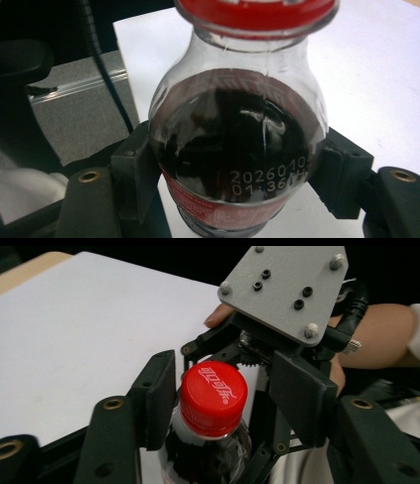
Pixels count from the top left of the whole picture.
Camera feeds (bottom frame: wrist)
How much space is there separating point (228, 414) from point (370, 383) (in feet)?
1.572

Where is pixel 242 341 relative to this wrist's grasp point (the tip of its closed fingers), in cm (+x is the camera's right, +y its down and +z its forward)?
(1.3, -1.9, 4.4)

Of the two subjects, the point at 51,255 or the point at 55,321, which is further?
the point at 51,255

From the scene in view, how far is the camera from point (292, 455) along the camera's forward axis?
29.5cm

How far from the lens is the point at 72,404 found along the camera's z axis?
287 mm

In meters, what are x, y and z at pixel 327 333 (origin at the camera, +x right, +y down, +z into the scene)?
(0.056, -0.015, 0.103)

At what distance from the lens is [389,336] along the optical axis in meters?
0.282

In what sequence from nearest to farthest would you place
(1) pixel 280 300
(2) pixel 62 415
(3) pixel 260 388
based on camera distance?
(1) pixel 280 300, (2) pixel 62 415, (3) pixel 260 388

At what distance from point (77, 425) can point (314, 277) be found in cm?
30.1

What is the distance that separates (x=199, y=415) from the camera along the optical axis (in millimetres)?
93

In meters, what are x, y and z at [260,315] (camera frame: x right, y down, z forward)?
(0.023, -0.023, 0.101)

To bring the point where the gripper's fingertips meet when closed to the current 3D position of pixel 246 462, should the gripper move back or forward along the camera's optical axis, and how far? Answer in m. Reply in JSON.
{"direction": "forward", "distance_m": 0.021}

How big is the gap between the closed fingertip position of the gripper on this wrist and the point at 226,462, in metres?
0.054

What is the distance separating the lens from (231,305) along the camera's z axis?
0.354 feet

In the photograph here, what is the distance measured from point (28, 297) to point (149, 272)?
9.82 inches

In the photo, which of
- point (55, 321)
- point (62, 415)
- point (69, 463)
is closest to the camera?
point (69, 463)

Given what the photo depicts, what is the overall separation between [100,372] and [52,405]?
0.074 m

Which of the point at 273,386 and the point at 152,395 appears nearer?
the point at 152,395

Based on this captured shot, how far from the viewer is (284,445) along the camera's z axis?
13.9 cm

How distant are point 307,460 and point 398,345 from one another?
7.78 inches

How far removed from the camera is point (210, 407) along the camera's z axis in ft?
0.299

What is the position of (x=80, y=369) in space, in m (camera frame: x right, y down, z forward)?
(-0.196, 0.006, 0.323)

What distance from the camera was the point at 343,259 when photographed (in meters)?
0.090

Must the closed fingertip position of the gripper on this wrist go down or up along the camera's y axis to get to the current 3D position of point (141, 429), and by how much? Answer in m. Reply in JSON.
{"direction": "down", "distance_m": 0.021}

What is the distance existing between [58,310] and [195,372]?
41.6cm

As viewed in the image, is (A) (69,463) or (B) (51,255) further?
(B) (51,255)

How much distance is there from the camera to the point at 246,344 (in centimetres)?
15.4
